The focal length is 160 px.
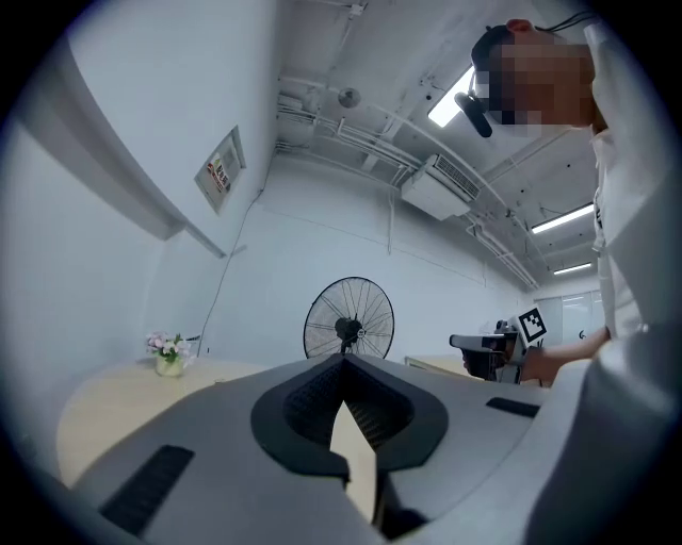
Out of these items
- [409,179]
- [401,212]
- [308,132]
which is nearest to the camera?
[308,132]

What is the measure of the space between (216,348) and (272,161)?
8.115 ft

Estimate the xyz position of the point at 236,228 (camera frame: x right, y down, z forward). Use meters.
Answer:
(-1.141, -0.476, 1.496)

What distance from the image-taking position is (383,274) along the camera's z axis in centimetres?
207.0

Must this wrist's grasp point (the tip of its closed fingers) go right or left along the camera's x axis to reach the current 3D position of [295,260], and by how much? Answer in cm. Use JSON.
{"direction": "left", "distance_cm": 54.9}

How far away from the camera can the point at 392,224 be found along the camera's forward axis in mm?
2260

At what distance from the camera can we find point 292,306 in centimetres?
167.7

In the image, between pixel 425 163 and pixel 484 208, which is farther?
pixel 484 208

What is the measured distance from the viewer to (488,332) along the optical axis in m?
2.44

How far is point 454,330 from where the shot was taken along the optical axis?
2284mm

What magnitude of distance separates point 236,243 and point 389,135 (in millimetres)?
2263

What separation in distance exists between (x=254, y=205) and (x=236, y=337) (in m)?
1.53

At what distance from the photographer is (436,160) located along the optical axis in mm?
1579

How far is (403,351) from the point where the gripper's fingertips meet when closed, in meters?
2.23

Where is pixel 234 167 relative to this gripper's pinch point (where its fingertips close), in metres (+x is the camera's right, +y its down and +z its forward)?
(-0.984, -1.005, 1.025)

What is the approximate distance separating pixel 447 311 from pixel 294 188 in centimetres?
291.1

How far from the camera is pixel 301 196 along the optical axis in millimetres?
1940

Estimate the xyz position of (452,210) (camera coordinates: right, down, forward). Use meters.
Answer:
(1.706, -0.986, 2.151)

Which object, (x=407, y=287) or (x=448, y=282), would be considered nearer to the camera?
(x=407, y=287)

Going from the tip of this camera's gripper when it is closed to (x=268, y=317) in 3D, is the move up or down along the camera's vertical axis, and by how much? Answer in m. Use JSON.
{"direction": "down", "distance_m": 0.422}

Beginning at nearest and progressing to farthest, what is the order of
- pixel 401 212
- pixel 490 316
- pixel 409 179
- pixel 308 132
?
pixel 308 132, pixel 409 179, pixel 401 212, pixel 490 316

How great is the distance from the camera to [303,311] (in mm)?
1701

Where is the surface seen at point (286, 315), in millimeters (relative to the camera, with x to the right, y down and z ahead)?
(-614, 459, 1641)

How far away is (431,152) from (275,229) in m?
2.46

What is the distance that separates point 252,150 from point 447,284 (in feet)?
10.50

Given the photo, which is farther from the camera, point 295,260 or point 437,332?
point 437,332

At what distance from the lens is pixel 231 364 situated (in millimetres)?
744
